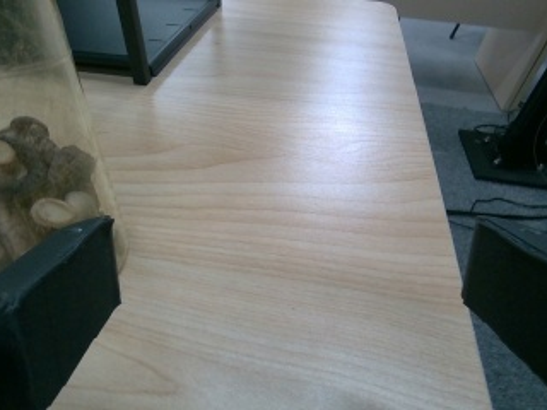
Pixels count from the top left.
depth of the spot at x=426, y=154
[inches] ~8.9 inches
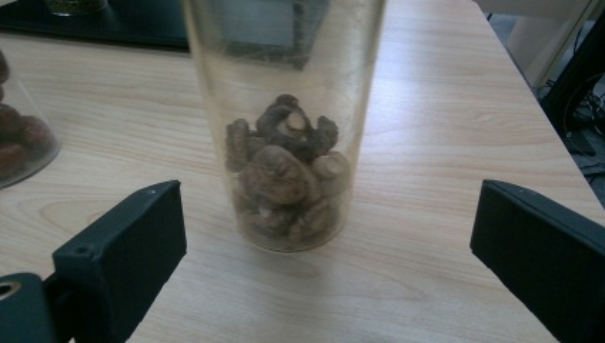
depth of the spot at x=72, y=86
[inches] ~10.4 inches
